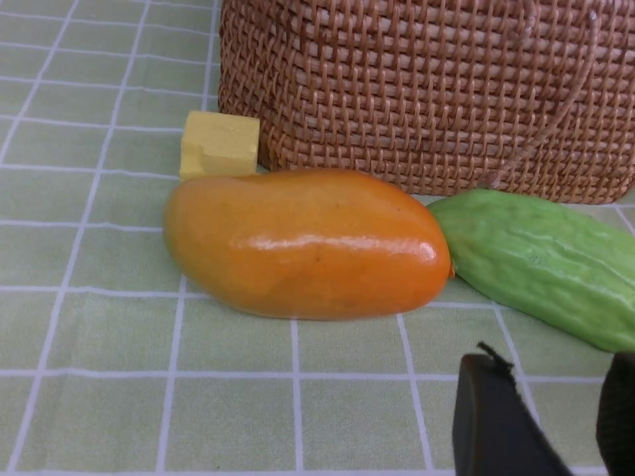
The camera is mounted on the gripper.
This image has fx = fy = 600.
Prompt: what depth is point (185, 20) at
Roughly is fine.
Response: 17 in

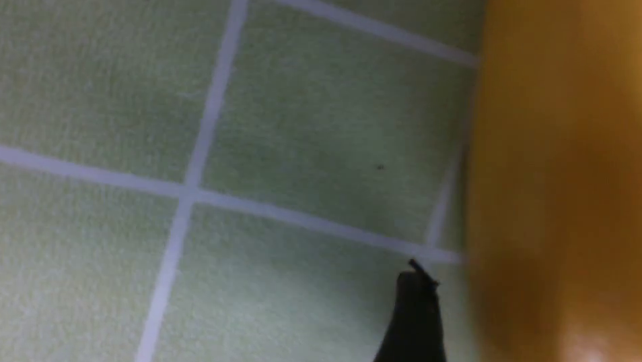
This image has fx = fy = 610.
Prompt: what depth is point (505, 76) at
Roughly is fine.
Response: 4 in

